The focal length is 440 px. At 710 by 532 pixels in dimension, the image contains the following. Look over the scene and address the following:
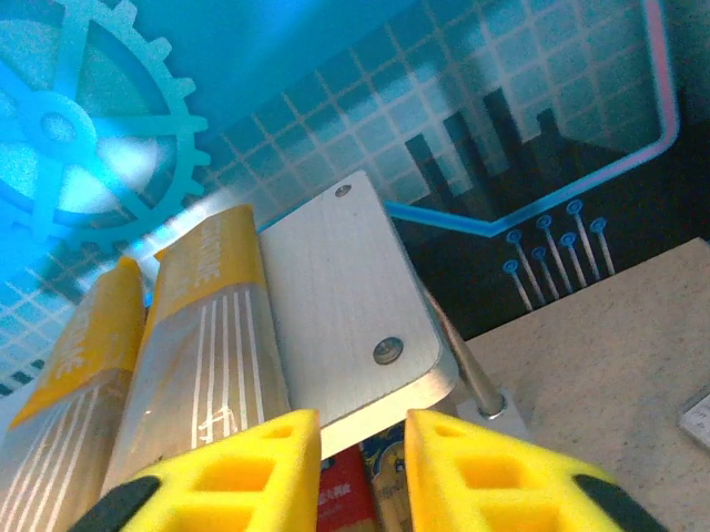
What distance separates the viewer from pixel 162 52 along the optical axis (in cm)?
39.1

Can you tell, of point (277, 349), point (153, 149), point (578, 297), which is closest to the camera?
point (277, 349)

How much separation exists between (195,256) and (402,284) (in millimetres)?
153

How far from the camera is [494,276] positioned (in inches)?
21.67

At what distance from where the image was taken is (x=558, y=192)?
1.599ft

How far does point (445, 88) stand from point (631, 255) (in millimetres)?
328

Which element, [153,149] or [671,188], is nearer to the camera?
[153,149]

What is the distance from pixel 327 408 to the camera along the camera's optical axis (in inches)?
6.36

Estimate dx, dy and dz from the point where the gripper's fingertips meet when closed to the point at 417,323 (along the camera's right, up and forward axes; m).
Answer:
(0.022, 0.014, 0.075)

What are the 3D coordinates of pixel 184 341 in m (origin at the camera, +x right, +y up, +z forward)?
(-0.079, -0.033, 0.200)

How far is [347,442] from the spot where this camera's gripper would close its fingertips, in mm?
74

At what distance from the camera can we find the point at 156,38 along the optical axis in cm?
38.4

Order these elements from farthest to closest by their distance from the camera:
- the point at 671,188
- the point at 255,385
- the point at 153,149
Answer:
the point at 671,188 > the point at 153,149 > the point at 255,385

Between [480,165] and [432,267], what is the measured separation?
13.7 cm

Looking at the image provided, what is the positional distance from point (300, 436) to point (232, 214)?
26.2cm

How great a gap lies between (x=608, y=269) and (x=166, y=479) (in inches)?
23.69

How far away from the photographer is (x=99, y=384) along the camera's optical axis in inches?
9.02

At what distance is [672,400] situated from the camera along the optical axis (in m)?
0.42

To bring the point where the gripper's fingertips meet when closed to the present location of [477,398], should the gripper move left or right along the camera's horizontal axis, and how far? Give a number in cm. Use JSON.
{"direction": "right", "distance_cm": 11.7}

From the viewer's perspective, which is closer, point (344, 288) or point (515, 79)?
point (344, 288)

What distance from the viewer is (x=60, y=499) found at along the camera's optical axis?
0.533ft

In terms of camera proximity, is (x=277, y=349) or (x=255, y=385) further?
(x=277, y=349)

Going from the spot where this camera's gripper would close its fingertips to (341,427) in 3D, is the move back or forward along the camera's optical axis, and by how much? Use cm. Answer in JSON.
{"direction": "forward", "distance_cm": 6.4}

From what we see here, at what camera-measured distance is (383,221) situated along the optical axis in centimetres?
24.0

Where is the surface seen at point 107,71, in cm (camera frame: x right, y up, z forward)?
(-23.1, 18.4, 39.8)

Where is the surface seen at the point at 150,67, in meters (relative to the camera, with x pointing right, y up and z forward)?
(-0.191, 0.188, 0.397)

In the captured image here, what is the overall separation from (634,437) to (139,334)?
1.457 ft
